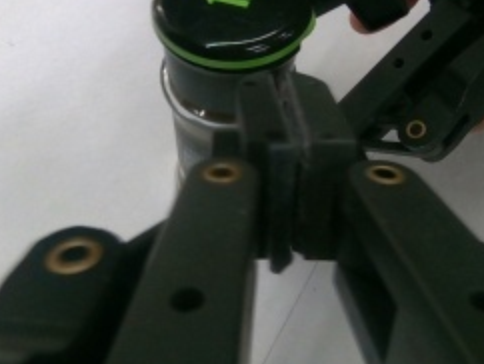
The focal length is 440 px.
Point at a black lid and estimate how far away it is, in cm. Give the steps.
Pixel: (233, 15)
Edge pixels: (153, 10), (311, 10)
Apparent span = 311 - 153 = 158 px
Actual span: about 4.0 cm
Distance from the camera = focal length * actual span / apparent span = 440 * 4.0 / 158 = 11.1 cm
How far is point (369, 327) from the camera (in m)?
0.075
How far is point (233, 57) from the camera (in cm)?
10.4
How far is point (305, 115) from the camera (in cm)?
9.3
